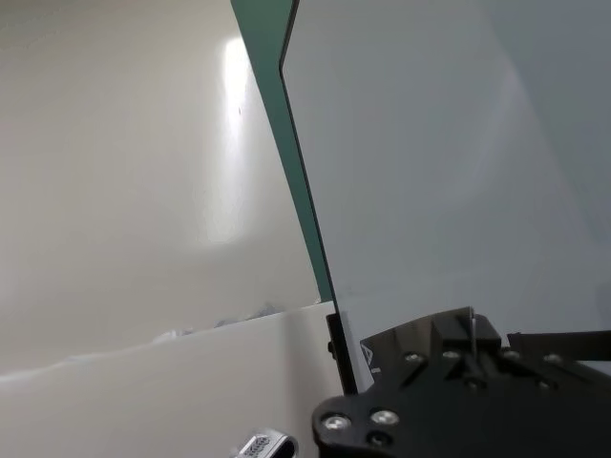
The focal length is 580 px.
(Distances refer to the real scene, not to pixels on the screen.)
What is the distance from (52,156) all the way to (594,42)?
4.250 ft

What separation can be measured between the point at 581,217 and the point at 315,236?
1032 mm

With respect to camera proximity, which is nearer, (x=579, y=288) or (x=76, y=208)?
(x=579, y=288)

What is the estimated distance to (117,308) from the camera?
1.238m

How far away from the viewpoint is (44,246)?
1.266 m

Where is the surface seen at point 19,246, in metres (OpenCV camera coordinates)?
(-0.637, 0.021, 1.261)

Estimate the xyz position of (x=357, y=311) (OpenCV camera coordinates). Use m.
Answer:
(0.058, 0.100, 0.773)

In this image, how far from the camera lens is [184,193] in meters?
1.345

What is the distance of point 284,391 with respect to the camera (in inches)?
40.44

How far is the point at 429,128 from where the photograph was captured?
0.455 metres

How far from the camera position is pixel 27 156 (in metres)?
1.332

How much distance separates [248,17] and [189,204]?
1.779 ft

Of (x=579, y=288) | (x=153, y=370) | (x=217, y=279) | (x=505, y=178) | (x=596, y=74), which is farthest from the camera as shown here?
(x=217, y=279)

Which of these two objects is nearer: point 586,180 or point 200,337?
point 586,180

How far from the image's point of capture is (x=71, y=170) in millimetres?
1332

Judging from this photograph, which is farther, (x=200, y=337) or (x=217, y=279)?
(x=217, y=279)

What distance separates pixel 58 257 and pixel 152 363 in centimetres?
40.8

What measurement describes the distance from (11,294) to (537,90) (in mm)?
1197

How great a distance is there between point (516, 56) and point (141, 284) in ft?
3.512

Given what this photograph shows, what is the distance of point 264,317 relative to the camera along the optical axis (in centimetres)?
107.1

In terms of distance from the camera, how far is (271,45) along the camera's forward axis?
58.46 inches

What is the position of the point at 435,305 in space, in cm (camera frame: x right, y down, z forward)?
(10.8, 6.1, 51.2)

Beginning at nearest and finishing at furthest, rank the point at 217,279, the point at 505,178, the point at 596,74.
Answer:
the point at 596,74 < the point at 505,178 < the point at 217,279
